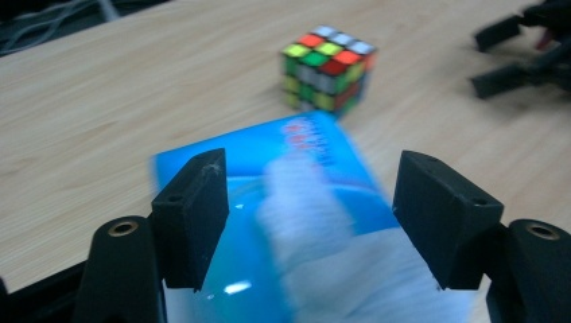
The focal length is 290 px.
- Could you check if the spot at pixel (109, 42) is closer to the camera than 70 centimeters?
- Yep
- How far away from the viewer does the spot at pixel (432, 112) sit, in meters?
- 0.272 meters
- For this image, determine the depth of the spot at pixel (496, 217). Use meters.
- 0.067 meters
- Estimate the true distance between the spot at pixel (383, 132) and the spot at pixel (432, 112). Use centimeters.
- 5.6 centimeters
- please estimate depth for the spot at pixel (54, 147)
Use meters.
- 0.264 meters
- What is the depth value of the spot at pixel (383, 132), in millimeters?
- 260 millimeters
